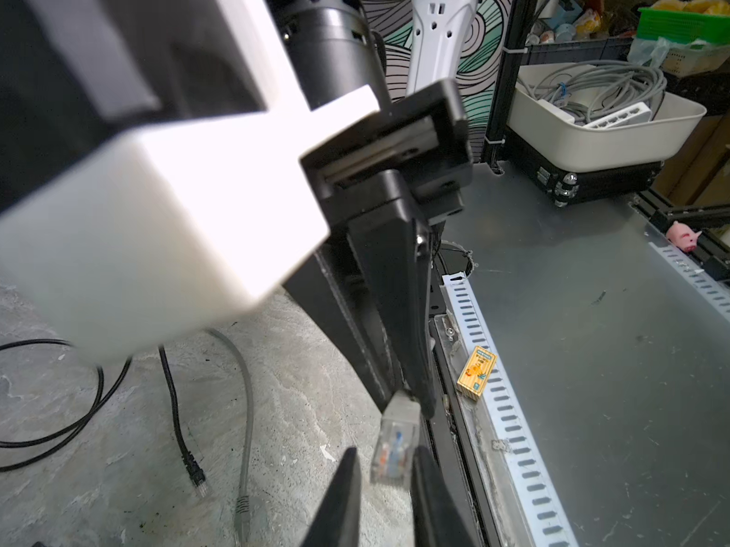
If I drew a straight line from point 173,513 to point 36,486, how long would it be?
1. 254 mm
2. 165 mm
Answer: 2
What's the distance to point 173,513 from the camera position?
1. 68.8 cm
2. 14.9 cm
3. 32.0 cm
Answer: 3
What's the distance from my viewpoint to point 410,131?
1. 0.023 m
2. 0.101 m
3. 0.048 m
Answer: 2
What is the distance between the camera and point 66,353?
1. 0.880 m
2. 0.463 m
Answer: 2
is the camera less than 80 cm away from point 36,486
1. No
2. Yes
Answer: 2
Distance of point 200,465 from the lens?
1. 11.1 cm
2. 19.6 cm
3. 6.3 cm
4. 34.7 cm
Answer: 4
